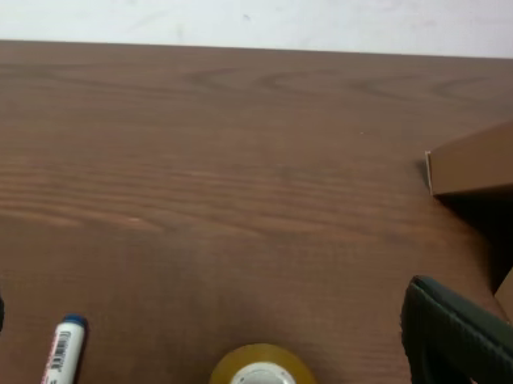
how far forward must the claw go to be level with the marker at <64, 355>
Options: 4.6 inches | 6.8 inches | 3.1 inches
3.1 inches
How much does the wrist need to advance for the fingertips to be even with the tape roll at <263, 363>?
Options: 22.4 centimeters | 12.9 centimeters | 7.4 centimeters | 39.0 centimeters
7.4 centimeters
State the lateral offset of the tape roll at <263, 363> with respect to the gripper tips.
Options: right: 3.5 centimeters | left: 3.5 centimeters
right: 3.5 centimeters
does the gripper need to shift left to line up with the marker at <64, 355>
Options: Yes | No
Yes
